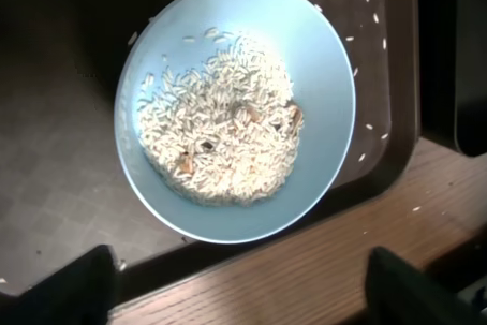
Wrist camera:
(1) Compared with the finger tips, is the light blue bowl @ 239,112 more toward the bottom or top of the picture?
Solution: The light blue bowl @ 239,112 is nearer the top of the picture than the finger tips.
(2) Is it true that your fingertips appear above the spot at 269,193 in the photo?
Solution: No.
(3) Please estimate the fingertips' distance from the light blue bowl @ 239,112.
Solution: Estimated at 4.1 in.
